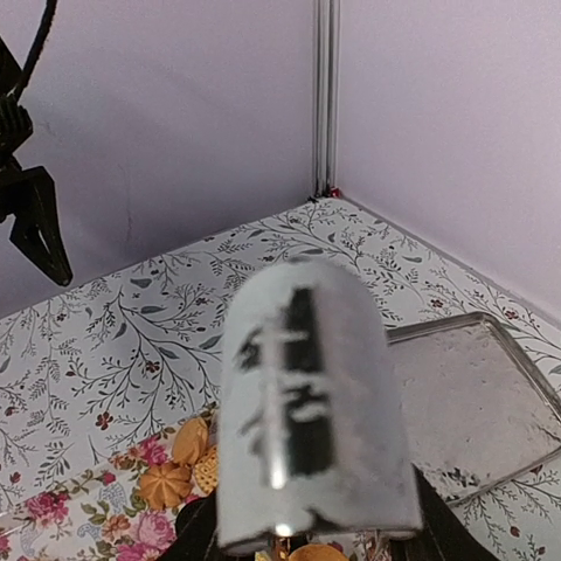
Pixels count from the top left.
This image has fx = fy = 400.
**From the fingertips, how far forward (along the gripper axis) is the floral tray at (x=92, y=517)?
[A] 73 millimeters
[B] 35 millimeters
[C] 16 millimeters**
[A] 73 millimeters

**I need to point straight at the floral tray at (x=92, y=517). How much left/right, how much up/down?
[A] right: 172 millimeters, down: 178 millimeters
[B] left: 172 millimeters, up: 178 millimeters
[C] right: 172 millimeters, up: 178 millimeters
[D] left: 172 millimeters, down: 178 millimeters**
[D] left: 172 millimeters, down: 178 millimeters

